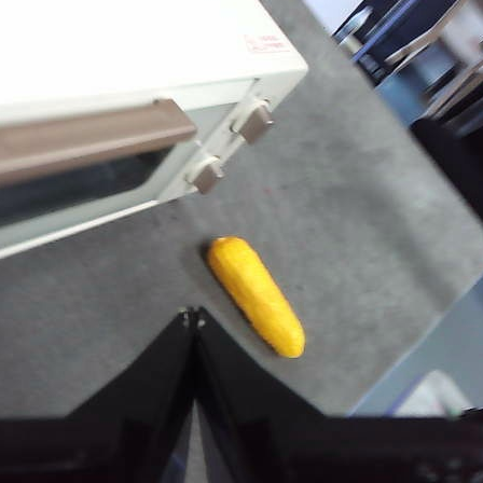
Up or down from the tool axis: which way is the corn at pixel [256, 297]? down
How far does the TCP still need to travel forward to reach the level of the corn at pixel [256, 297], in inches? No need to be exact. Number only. 12
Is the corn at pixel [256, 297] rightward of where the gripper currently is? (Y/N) Y
